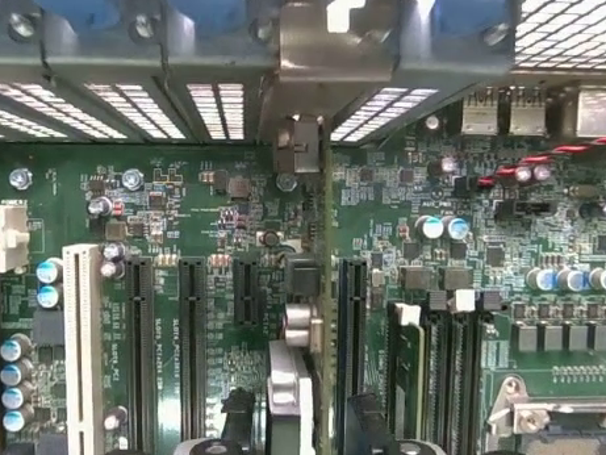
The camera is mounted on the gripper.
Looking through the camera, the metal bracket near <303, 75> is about 95 millimetres away.
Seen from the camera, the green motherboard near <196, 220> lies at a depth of 201 millimetres.
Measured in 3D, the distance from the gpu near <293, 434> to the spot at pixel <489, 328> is 113 millimetres.
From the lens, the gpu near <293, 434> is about 134 millimetres away.
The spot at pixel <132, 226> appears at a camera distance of 199 millimetres.
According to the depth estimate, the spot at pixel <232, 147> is 202 millimetres from the camera.
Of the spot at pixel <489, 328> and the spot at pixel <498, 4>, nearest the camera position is the spot at pixel <498, 4>.
